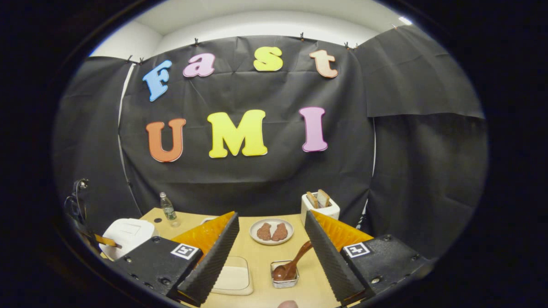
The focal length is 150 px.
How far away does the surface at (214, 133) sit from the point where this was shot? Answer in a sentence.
I'd estimate 83.8 cm.
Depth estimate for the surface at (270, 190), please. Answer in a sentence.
I'd say 88.8 cm.
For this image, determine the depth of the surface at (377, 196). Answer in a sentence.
The camera is 83.9 cm from the surface at (377, 196).
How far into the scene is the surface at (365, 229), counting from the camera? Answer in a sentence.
The depth is 88.3 cm.
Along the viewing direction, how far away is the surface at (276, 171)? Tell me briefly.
Close to 88.2 cm.
